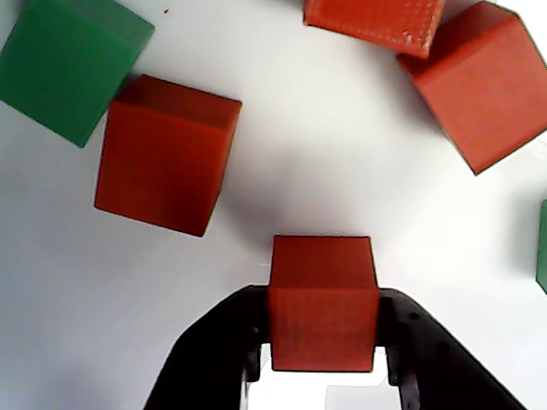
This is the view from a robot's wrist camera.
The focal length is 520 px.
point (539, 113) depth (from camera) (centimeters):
7.8
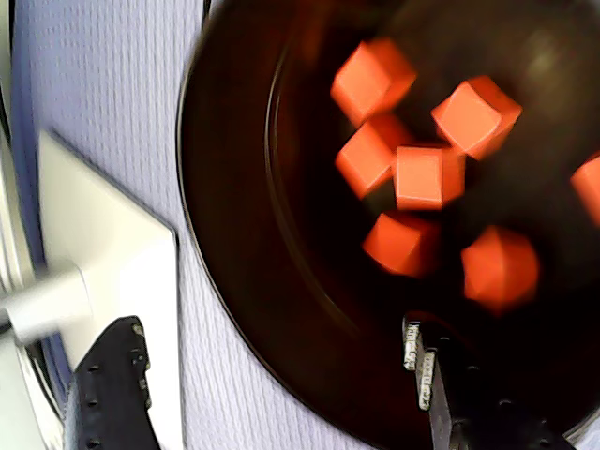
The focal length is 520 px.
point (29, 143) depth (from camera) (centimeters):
44.8
